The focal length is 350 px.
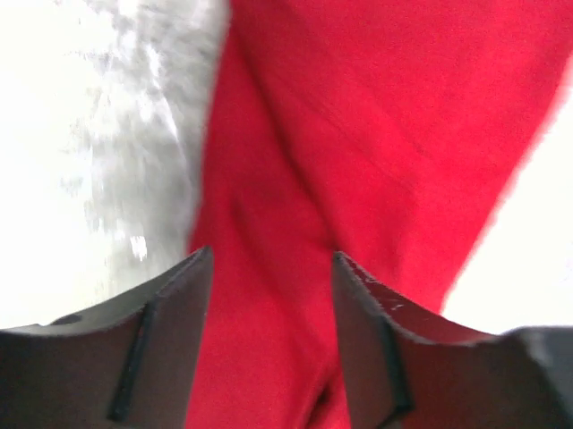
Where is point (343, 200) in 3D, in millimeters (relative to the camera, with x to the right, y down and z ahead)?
(36, -10, 220)

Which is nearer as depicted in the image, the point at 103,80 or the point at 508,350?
the point at 508,350

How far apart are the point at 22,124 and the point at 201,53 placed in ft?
0.269

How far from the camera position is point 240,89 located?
0.571 ft

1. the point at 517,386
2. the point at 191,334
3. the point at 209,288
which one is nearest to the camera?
the point at 517,386

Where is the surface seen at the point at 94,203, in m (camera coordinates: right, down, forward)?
(-0.090, -0.006, 0.165)

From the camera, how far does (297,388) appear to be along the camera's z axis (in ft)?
0.874

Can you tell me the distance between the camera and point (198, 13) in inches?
6.17

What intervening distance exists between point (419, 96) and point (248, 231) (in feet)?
0.453

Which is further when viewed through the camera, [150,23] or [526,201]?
[526,201]

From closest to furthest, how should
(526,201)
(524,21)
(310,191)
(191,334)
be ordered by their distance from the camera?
(191,334) → (310,191) → (524,21) → (526,201)

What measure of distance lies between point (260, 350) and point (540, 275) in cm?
33.3

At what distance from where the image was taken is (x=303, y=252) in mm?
221

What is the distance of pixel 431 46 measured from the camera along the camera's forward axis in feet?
0.701

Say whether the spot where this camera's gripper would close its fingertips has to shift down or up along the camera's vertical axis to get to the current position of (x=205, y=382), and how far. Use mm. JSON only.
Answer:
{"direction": "down", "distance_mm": 89}

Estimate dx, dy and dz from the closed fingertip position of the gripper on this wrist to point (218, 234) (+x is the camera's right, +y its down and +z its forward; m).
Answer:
(-0.031, -0.008, 0.044)

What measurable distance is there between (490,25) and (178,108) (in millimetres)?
206

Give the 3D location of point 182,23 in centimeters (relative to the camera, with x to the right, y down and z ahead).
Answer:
(-4.6, -8.6, 15.5)

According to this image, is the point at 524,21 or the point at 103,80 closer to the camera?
the point at 103,80

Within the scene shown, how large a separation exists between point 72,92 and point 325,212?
0.471 ft

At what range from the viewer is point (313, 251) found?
0.735 ft

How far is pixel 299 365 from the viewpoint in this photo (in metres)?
0.258

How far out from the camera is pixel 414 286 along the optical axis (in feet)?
0.910

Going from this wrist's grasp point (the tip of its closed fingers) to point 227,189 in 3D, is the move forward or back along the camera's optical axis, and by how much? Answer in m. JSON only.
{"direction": "forward", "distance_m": 0.038}

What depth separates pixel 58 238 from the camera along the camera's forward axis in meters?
0.163

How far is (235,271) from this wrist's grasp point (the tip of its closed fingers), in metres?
0.062

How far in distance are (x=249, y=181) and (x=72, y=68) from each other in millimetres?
94
